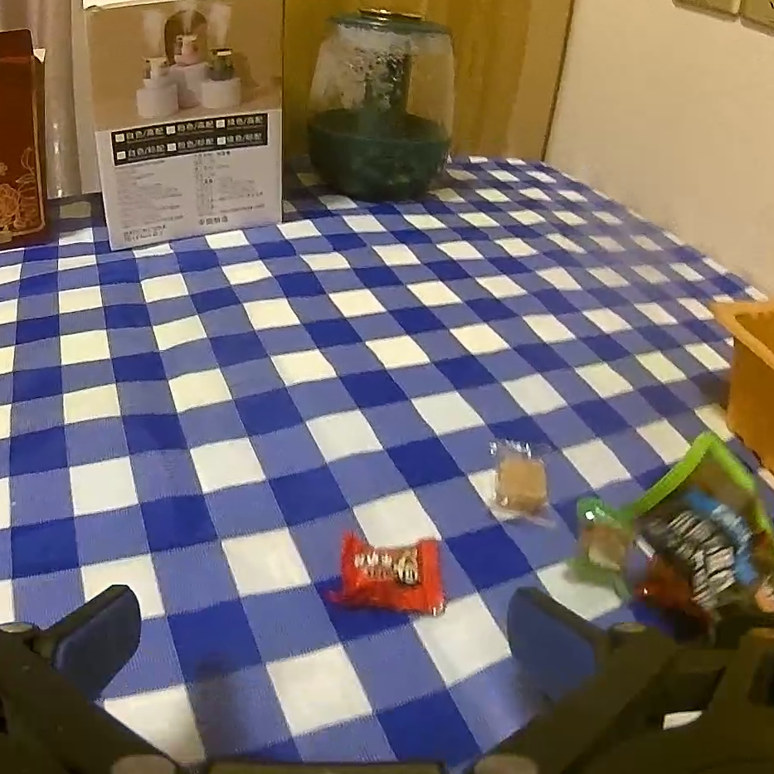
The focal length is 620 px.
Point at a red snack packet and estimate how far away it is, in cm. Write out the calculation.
Location: (398, 578)
Opposite edges: (385, 608), (391, 548)
Size in pixels = √((391 − 385)² + (608 − 548)²) = 60 px
Actual size ≈ 2.2 cm
Depth = focal length × actual size ÷ size in pixels = 620 × 2.2 ÷ 60 = 22.7 cm
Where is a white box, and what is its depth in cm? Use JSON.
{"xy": [182, 65], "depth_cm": 35.1}
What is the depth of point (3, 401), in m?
0.286
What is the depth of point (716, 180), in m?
0.480
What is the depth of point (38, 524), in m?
0.231
